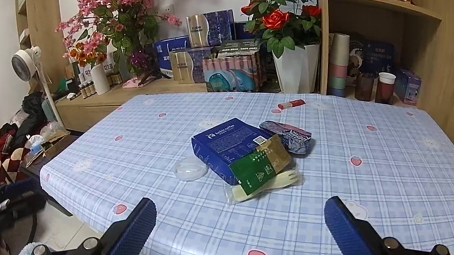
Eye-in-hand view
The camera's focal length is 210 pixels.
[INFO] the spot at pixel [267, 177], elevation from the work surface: 3.0 cm
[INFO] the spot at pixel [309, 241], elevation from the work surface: 0.0 cm
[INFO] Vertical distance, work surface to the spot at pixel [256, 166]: 5.1 cm
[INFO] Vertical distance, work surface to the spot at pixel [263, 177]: 3.4 cm
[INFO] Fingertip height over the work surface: 16.6 cm
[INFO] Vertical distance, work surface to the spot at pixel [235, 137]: 4.0 cm
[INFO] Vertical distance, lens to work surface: 26.8 cm
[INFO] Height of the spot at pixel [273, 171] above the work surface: 3.2 cm
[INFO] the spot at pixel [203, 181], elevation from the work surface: 0.0 cm
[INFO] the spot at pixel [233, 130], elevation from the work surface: 4.1 cm
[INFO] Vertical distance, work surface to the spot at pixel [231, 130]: 4.1 cm
